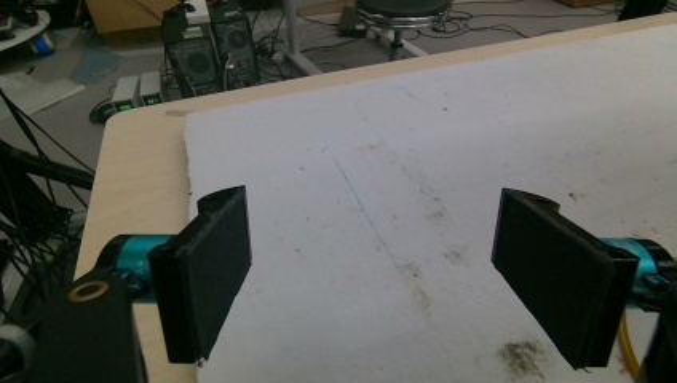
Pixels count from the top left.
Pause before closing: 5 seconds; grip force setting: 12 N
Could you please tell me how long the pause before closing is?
5 seconds
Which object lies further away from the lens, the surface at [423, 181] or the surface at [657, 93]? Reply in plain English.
That would be the surface at [657, 93].
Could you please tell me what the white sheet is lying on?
The white sheet is lying on a light wooden table.
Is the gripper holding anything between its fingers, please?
No, there is nothing between the gripper's fingers.
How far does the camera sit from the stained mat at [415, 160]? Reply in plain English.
That's 32.0 cm.
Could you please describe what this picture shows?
Two black gripper fingers with teal parts are held over a stained white sheet on a light wooden table, with a stool, cables and electronic equipment on the floor behind.
